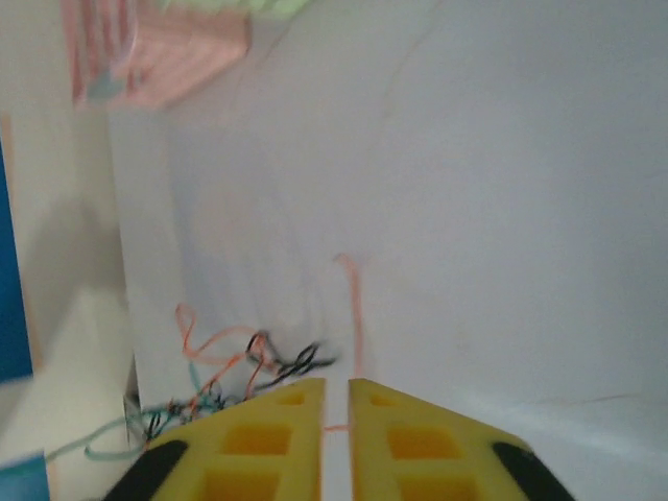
sideways offset the pink basket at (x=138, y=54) vs gripper
Roughly is fine.
left: 5 in

vertical offset of the pink basket from the tool axis in the gripper's frame? Roughly is fine.
up: 3 in

how far in front of the tool tip is the pink basket, along the approach
Roughly is fine.
approx. 9 in

